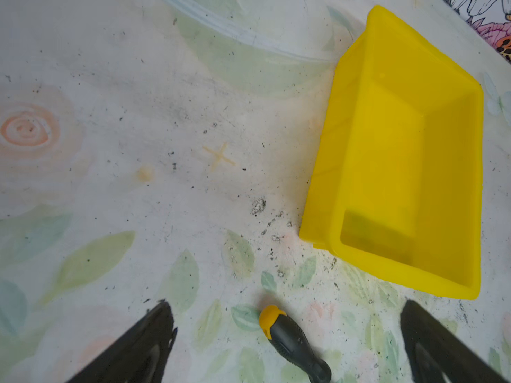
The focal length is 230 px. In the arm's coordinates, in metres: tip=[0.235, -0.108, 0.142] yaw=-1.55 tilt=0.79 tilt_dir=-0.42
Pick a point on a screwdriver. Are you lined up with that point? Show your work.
Screwdriver: at (281, 330)
Where the gripper would land if lowered straight down: (230, 277)
Gap right in the picture ≈ 0.040 m
Gap up in the picture ≈ -0.039 m
Picture right, in the arm's axes = (cos(yaw), sin(yaw)) = (cos(-1.55), sin(-1.55)) = (0.021, -1.000)
Picture up, in the arm's axes = (-sin(yaw), cos(yaw)) = (1.000, 0.021)
Move = gap right * picture right + gap up * picture up = 0.040 * (0.021, -1.000) + (-0.039) * (1.000, 0.021) = (-0.038, -0.041) m
Target = tip + move = (0.235, -0.108) + (-0.038, -0.041) = (0.197, -0.149) m
Distance to move = sqrt((-0.038)^2 + (-0.041)^2) = 0.056 m
Lined up (within 0.02 m)? 0.056 >= 0.02, so no
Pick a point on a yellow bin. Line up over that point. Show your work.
Yellow bin: at (392, 212)
Where the gripper would land if lowered straight down: (230, 277)
Gap right in the picture ≈ 0.195 m
Gap up in the picture ≈ 0.063 m
Picture right, in the arm's axes = (cos(yaw), sin(yaw)) = (cos(-1.55), sin(-1.55)) = (0.021, -1.000)
Picture up, in the arm's axes = (-sin(yaw), cos(yaw)) = (1.000, 0.021)
Move = gap right * picture right + gap up * picture up = 0.195 * (0.021, -1.000) + 0.063 * (1.000, 0.021) = (0.067, -0.194) m
Target = tip + move = (0.235, -0.108) + (0.067, -0.194) = (0.302, -0.302) m
Distance to move = sqrt(0.067^2 + (-0.194)^2) = 0.205 m
Lined up already (within 0.02 m)? 0.205 >= 0.02, so no
